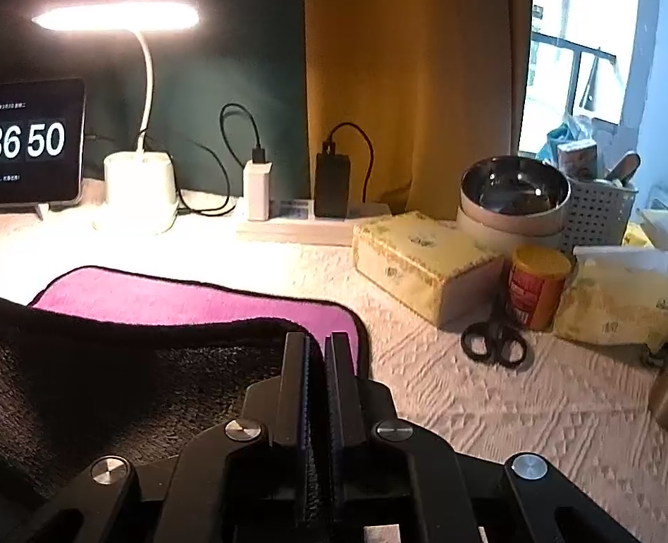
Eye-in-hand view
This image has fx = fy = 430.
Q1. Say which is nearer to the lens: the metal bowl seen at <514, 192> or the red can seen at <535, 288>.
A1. The red can.

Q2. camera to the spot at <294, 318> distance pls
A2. 36.8 centimetres.

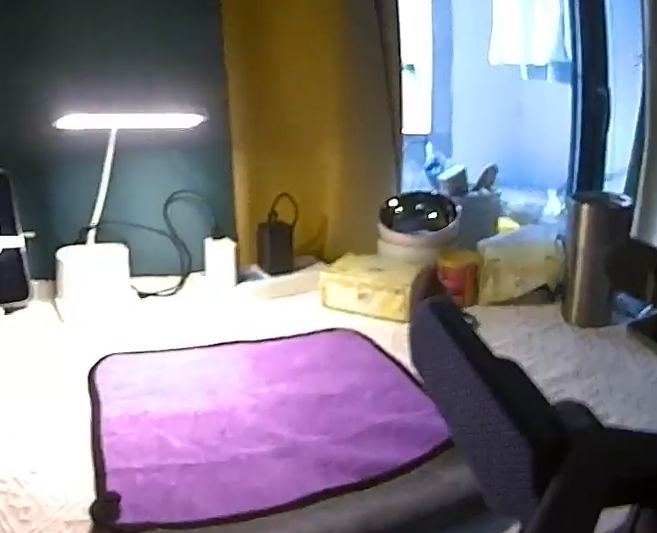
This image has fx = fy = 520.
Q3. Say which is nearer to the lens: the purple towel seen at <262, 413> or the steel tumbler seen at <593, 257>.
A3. The purple towel.

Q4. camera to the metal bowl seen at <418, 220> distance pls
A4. 75.7 centimetres.

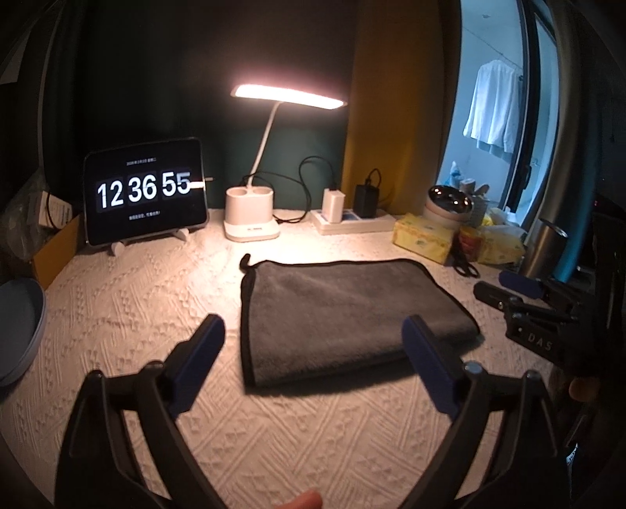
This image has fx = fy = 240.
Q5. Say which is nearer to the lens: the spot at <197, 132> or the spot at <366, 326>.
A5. The spot at <366, 326>.

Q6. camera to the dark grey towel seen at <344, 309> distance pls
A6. 28.6 centimetres.

